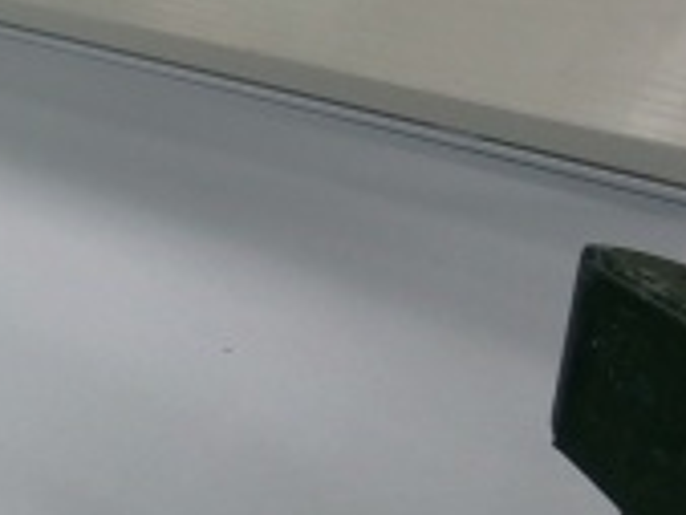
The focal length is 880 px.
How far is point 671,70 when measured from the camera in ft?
0.699

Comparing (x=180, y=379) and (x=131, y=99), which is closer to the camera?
(x=180, y=379)

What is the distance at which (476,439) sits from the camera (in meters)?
0.160

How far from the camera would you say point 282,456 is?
156mm

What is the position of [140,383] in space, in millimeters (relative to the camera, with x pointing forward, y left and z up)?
(166, 39, -24)

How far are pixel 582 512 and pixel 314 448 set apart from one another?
1.71 inches

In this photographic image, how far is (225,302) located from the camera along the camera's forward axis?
180 mm

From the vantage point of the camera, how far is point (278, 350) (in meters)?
0.173

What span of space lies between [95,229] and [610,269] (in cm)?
12.7

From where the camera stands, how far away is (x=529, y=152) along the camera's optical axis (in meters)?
0.214

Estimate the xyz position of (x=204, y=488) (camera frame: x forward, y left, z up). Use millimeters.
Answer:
(151, 24, -40)

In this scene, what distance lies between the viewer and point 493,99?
20.8cm

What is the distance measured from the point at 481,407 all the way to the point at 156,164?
0.096 metres

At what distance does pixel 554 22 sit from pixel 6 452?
16.1 centimetres

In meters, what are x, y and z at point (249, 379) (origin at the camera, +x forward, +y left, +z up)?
(0.168, 0.018, -0.023)

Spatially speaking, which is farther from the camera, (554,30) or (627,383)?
(554,30)

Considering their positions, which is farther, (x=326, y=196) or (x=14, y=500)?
(x=326, y=196)

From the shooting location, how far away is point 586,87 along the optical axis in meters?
0.209

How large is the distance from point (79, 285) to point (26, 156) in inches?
1.96

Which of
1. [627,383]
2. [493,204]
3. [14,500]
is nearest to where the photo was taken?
[627,383]

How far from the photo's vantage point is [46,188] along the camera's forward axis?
204 millimetres

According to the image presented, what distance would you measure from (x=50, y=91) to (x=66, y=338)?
0.089 meters

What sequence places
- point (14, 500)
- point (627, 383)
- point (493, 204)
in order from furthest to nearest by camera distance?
point (493, 204) > point (14, 500) > point (627, 383)
